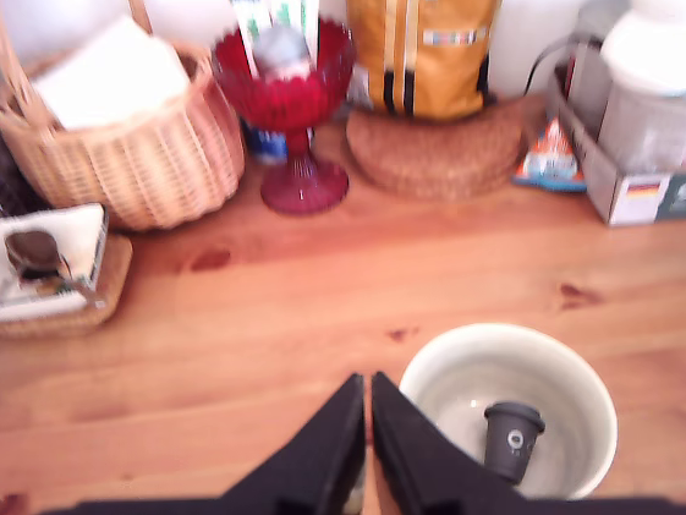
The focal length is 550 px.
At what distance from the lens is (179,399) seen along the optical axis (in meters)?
0.407

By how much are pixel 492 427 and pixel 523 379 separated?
1.47 inches

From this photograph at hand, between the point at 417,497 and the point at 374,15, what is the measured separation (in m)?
0.496

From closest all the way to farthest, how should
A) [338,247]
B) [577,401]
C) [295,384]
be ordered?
[577,401] < [295,384] < [338,247]

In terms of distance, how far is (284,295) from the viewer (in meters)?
0.471

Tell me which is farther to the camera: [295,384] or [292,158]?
[292,158]

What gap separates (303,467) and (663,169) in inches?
18.45

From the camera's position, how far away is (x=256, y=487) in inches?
3.22

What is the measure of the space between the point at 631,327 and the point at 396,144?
0.273 metres

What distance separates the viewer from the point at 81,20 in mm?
575

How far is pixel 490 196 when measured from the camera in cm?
54.0

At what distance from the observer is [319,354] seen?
1.394ft

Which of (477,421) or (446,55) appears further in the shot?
(446,55)

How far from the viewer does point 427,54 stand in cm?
50.9

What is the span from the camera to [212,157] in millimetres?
517

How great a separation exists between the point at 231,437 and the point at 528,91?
49.4cm

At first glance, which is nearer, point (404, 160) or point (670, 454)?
point (670, 454)

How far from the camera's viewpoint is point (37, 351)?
451 millimetres

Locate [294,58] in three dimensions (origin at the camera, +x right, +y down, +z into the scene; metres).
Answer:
(-0.041, -0.169, 0.470)

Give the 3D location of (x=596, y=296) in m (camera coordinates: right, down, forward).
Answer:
(0.202, 0.031, 0.442)

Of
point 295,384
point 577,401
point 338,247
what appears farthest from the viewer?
point 338,247

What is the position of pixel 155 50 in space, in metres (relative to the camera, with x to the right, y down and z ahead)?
(-0.174, -0.192, 0.518)

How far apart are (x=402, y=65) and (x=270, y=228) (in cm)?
19.8
